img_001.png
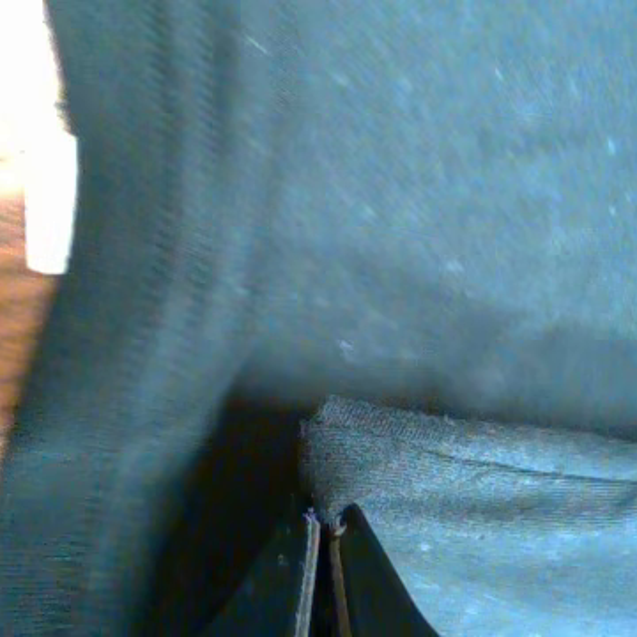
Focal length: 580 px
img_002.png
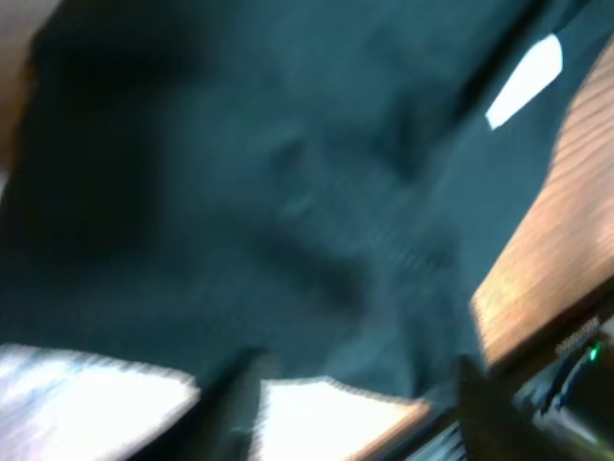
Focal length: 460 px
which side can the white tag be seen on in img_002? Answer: right
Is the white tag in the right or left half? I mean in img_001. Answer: left
